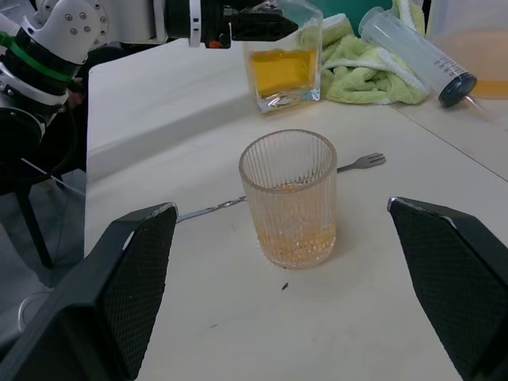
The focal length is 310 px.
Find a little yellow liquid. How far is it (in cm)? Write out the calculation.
Pixel: (281, 71)
Edges: (253, 75), (314, 68)
Span in the image = √((314 − 253)² + (75 − 68)²) = 61 px
Actual span ≈ 8.0 cm
Depth = focal length × actual span ÷ span in the image = 310 × 8.0 ÷ 61 = 40.7 cm
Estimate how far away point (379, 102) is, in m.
0.40
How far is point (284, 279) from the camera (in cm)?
25.4
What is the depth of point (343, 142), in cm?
36.3
